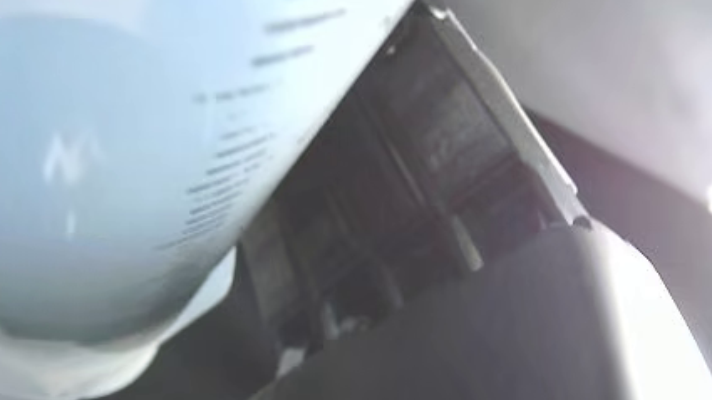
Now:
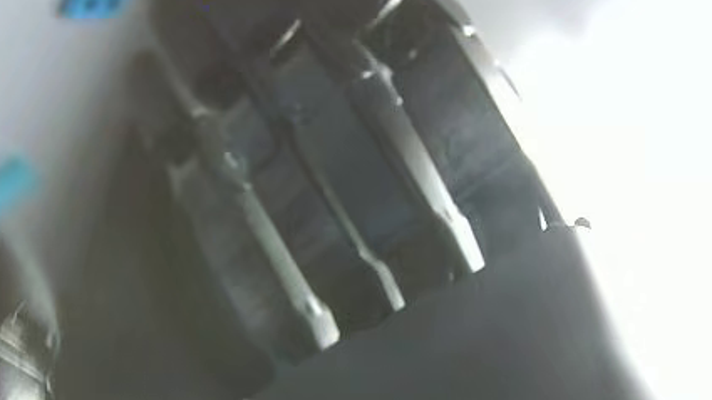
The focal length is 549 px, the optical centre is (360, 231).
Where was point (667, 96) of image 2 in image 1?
out of view
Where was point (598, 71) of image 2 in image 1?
out of view
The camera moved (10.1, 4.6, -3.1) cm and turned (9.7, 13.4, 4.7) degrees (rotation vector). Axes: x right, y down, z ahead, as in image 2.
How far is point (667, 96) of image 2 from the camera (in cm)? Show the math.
Match in image 1: out of view, so can't triangulate
Estimated depth ≈ 42.8 cm
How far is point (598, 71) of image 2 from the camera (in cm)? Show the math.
Match in image 1: out of view, so can't triangulate
Estimated depth ≈ 42.7 cm
